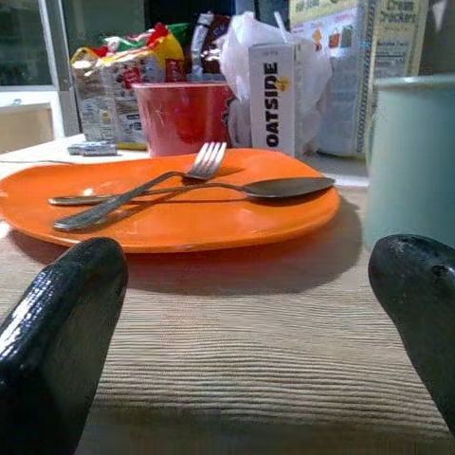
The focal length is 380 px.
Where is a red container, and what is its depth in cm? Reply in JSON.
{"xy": [184, 114], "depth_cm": 40.1}
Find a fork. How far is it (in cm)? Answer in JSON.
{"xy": [209, 158], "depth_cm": 33.7}
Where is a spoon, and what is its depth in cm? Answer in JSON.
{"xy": [279, 189], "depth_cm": 25.6}
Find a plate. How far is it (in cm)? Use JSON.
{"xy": [209, 218], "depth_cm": 22.5}
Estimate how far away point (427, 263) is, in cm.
7.7
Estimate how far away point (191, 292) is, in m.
0.156
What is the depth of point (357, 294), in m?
0.152
